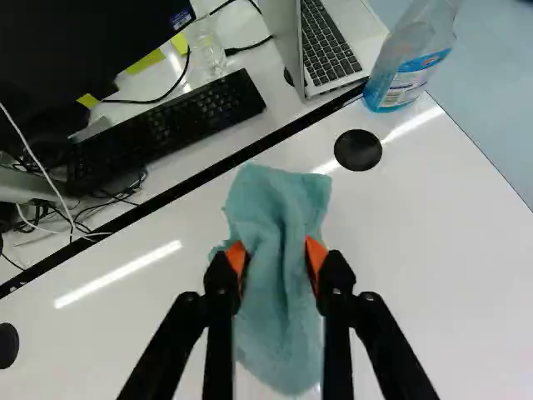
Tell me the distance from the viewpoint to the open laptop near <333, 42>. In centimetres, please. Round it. Roughly 42 cm
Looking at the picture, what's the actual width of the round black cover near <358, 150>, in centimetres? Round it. Roughly 9 cm
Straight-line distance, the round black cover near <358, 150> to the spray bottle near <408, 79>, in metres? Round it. Roughly 0.13 m
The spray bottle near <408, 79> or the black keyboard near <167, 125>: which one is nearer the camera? The spray bottle
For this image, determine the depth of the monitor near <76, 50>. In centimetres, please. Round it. Roughly 27 cm
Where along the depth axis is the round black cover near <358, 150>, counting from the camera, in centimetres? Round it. Roughly 39 cm
